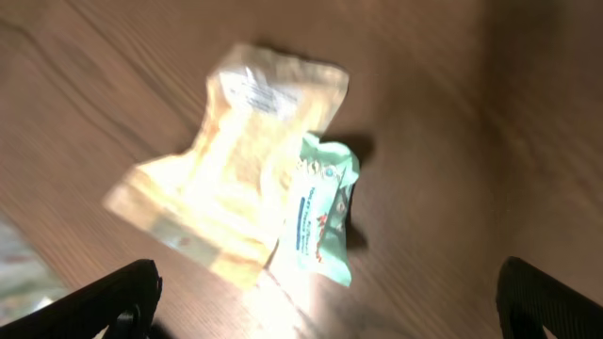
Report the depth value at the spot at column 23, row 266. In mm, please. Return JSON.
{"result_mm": 378}
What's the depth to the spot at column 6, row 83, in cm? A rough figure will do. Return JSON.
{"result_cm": 38}
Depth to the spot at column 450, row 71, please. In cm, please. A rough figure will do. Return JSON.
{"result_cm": 28}
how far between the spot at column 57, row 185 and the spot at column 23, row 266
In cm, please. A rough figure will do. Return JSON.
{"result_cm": 11}
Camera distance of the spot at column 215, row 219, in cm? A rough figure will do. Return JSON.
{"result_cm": 30}
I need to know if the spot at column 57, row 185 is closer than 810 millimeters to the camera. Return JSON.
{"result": true}
